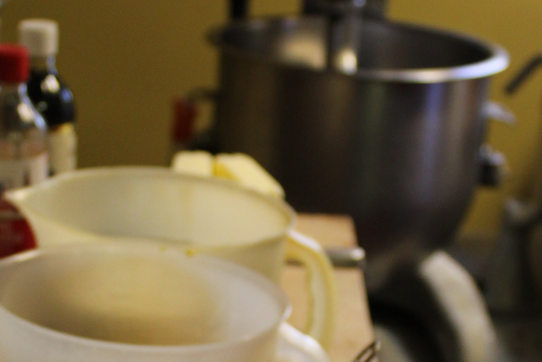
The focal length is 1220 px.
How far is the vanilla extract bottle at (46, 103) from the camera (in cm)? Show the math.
Edge pixels: (33, 19), (66, 171)
Actual size ≈ 15.7 cm
Size in pixels = √((66 - 33)² + (171 - 19)²) = 156 px
Distance = focal length · actual size / size in pixels = 1220 · 15.7 / 156 = 122.8 cm
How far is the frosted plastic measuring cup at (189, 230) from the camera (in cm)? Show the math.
Edge pixels: (9, 192), (336, 308)
Actual size ≈ 28.6 cm
Size in pixels = √((336 - 9)² + (308 - 192)²) = 347 px
Distance = focal length · actual size / size in pixels = 1220 · 28.6 / 347 = 100.6 cm
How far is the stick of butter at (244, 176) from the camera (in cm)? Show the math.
Edge pixels: (212, 164), (284, 191)
Actual size ≈ 7.1 cm
Size in pixels = √((284 - 212)² + (191 - 164)²) = 77 px
Distance = focal length · actual size / size in pixels = 1220 · 7.1 / 77 = 112.5 cm
